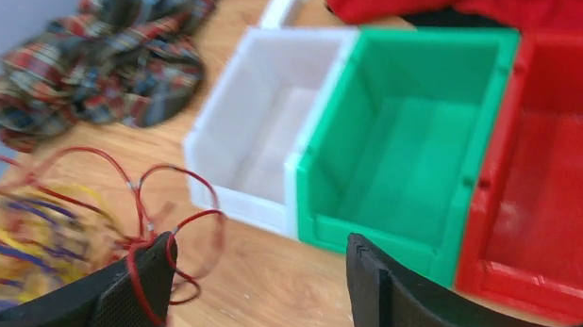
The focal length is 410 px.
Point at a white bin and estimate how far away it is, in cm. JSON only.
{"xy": [247, 140], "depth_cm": 42.7}
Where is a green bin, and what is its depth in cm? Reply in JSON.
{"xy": [394, 153], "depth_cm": 36.4}
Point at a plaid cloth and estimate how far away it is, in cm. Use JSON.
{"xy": [110, 68], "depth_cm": 52.1}
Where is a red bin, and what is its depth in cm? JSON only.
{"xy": [572, 254], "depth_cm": 27.4}
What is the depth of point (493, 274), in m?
0.251
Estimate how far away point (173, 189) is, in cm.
45.7
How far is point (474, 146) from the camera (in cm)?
25.7
